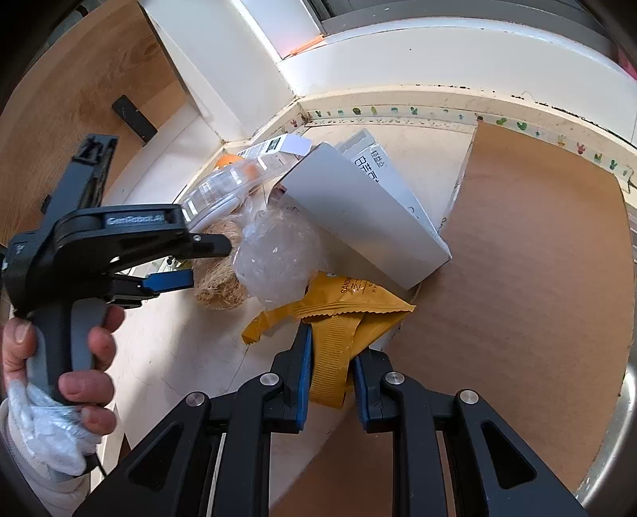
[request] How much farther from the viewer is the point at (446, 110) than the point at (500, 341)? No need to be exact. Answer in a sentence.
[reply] Depth difference is 9 centimetres.
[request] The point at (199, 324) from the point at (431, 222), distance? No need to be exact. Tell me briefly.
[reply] ~22 centimetres
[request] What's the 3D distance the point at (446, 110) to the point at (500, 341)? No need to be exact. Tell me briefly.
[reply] approx 22 centimetres
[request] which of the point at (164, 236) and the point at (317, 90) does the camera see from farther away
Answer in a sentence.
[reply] The point at (317, 90) is farther.
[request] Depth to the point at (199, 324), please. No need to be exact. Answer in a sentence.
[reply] The depth is 21 centimetres.
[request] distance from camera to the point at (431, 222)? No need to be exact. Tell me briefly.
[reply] 16 centimetres, roughly.
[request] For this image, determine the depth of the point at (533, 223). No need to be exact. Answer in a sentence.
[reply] It's 12 centimetres away.
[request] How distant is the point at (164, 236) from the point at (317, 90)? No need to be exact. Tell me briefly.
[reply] Around 28 centimetres.
